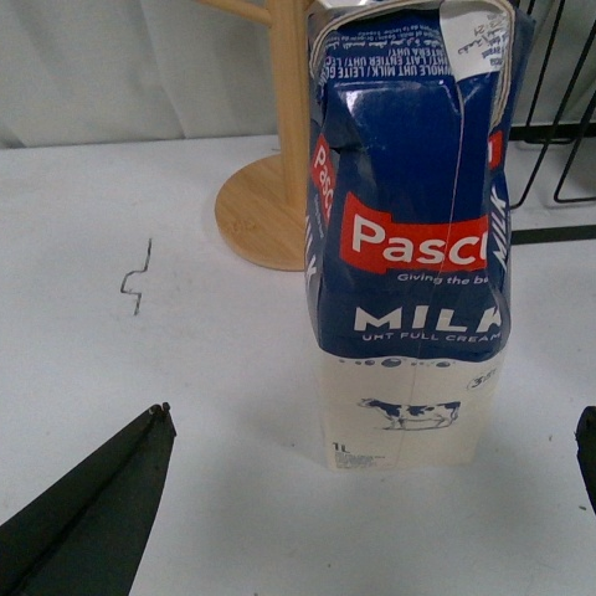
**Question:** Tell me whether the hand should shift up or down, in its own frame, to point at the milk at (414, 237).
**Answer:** The gripper should go up.

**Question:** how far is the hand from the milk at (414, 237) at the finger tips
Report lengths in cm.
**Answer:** Around 3.8 cm to the milk at (414, 237).

